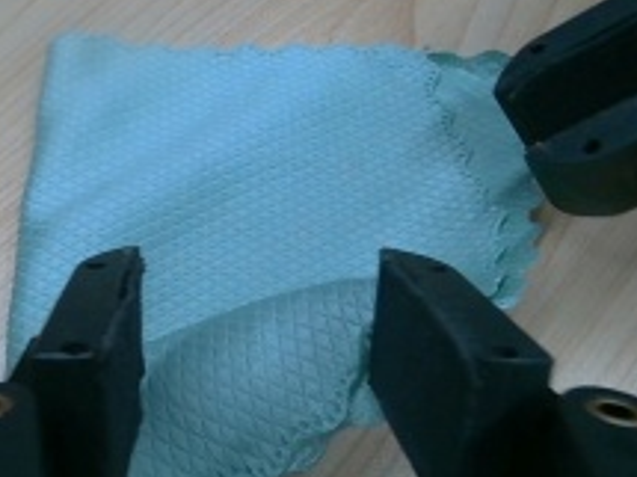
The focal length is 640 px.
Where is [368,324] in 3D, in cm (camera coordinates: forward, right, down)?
(11.0, 0.8, 1.4)

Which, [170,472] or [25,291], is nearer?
[170,472]

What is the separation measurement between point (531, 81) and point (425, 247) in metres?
0.04

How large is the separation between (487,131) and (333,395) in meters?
0.10

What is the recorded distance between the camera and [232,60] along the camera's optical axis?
18.2 cm

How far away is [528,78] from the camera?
0.481 ft

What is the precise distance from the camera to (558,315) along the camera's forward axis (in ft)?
0.53

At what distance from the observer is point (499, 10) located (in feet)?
0.69

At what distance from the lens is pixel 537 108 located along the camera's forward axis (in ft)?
0.49

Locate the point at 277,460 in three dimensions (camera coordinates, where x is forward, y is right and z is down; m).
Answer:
(0.099, -0.007, 0.034)

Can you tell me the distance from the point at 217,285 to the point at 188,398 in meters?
0.05

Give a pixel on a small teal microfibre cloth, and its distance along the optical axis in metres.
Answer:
(265,176), 0.164 metres

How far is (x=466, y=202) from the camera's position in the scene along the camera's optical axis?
0.553ft

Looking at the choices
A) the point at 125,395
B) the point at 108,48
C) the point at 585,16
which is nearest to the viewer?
the point at 125,395

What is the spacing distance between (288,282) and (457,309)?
66mm

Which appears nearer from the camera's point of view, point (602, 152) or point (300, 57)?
point (602, 152)

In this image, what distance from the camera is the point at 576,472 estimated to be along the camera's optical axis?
0.215 ft

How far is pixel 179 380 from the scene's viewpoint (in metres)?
0.10
